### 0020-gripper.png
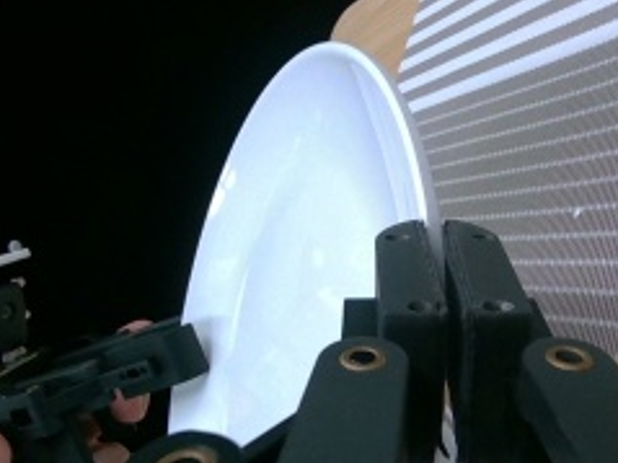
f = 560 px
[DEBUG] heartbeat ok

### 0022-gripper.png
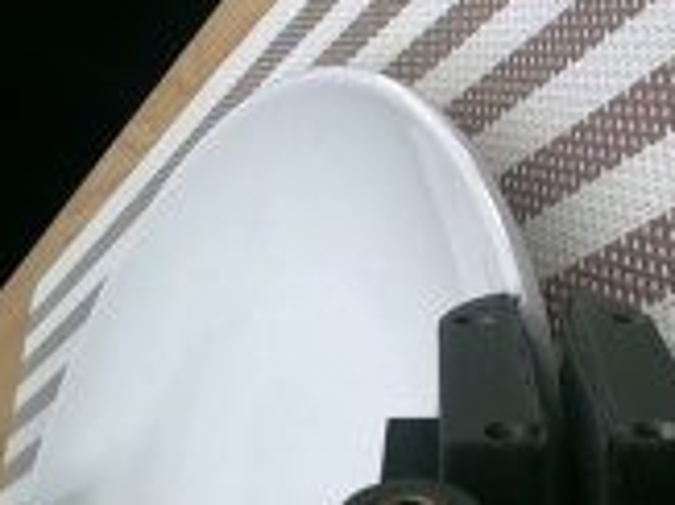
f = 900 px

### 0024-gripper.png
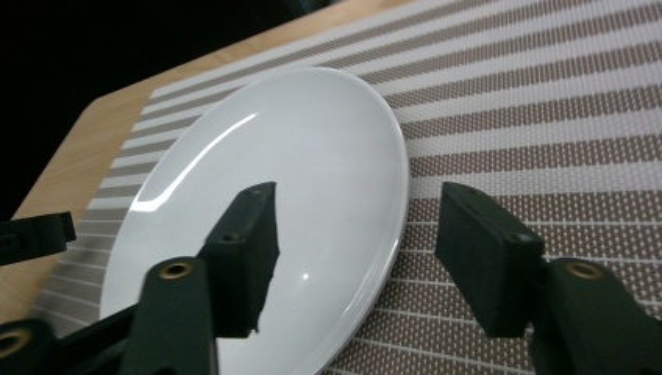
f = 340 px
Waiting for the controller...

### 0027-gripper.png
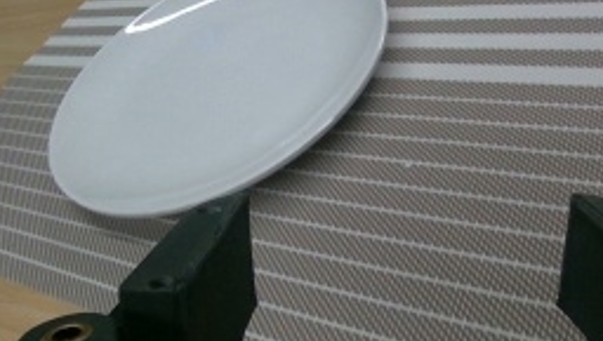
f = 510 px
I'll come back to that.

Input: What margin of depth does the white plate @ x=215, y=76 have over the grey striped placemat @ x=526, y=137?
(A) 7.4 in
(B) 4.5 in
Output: (B) 4.5 in
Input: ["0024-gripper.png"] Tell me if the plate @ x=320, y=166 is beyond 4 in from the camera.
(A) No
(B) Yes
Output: (B) Yes
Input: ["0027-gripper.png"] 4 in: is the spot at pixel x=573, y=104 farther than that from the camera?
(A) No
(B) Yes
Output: (B) Yes
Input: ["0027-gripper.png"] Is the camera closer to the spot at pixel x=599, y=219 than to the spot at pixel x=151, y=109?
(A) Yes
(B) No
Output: (A) Yes
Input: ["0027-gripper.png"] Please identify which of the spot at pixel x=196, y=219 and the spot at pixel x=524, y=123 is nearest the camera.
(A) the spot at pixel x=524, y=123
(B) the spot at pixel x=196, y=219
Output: (B) the spot at pixel x=196, y=219
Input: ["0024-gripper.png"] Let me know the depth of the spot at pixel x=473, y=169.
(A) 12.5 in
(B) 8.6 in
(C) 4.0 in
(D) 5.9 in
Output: (D) 5.9 in
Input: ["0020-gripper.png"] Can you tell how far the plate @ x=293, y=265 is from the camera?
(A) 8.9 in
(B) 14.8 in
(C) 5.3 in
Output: (A) 8.9 in
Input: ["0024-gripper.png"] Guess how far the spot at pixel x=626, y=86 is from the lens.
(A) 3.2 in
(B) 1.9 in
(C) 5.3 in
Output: (C) 5.3 in
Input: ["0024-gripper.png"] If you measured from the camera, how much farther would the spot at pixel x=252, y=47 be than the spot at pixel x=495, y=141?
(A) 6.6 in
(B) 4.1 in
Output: (A) 6.6 in
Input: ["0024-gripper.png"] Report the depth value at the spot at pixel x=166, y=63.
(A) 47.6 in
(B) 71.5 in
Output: (A) 47.6 in
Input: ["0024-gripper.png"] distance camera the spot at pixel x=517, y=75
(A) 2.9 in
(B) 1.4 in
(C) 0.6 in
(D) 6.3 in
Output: (D) 6.3 in
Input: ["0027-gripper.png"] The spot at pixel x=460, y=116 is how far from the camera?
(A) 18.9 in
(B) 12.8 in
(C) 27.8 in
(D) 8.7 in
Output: (D) 8.7 in
